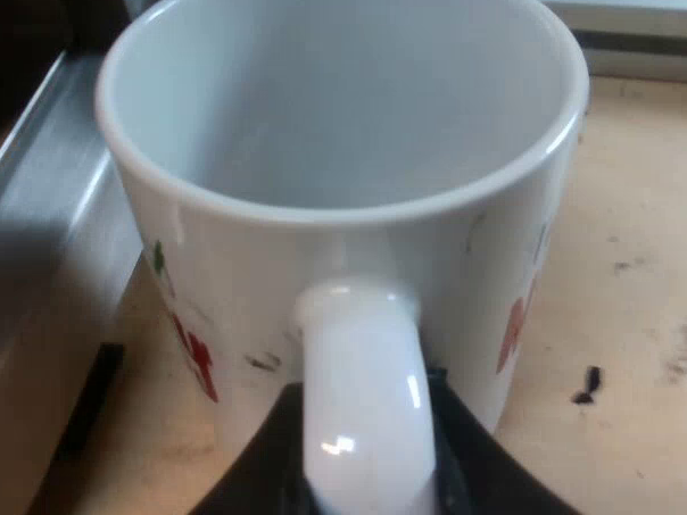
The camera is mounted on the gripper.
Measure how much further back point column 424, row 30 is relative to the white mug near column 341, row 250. 5.0 cm
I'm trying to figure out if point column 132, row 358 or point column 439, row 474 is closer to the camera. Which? point column 439, row 474
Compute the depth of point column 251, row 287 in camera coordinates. 10.7 cm
